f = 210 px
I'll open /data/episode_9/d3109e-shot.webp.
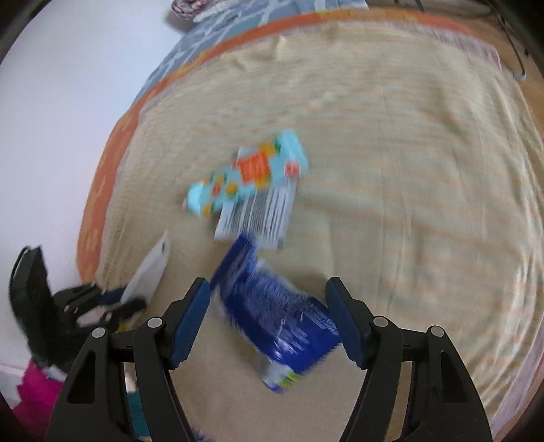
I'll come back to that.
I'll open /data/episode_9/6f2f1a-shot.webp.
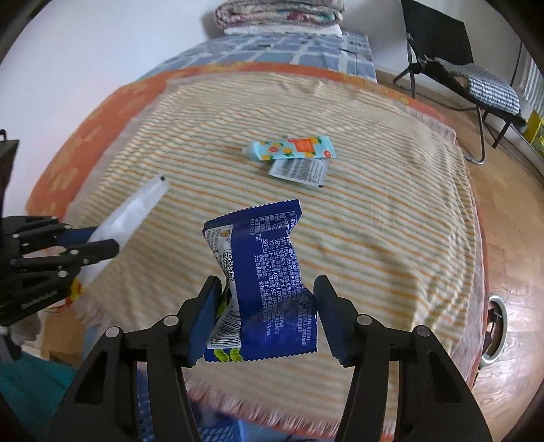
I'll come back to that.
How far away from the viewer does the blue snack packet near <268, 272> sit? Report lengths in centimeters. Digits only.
9.8
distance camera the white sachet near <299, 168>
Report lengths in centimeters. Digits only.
21.8
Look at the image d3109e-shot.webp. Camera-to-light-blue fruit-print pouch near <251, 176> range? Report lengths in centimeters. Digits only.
15.0
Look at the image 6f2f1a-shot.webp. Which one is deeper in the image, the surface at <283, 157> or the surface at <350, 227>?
surface at <283, 157>
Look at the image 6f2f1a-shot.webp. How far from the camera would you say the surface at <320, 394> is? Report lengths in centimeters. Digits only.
12.8
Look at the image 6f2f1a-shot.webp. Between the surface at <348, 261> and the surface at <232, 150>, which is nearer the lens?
surface at <348, 261>
